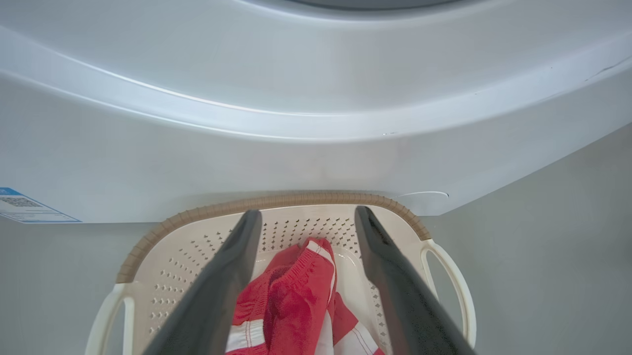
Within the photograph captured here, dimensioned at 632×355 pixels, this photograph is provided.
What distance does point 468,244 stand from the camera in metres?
0.401

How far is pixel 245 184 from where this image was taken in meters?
0.208

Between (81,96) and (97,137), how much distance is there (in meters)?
0.026

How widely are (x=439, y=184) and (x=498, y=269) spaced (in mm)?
251

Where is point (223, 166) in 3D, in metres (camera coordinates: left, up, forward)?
(0.064, 0.004, 0.176)

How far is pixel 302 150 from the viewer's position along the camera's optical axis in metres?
0.175

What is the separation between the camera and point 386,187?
0.864 ft

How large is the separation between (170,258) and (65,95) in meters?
0.166

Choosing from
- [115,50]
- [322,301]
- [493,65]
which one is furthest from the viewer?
[322,301]

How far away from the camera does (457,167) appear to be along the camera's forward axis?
0.781ft

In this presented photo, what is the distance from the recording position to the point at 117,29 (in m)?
0.095

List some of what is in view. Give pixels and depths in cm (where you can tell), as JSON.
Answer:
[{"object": "clothes", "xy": [296, 295], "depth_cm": 24.8}, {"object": "blue label", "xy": [24, 204]}]

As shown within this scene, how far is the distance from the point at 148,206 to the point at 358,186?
0.202m

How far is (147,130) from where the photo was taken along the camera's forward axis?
5.43 inches

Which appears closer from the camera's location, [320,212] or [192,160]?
[192,160]

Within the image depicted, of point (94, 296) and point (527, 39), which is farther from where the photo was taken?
point (94, 296)

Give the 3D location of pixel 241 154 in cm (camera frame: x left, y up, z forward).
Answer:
(4.9, 1.2, 16.7)

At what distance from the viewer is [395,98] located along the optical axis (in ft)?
0.518
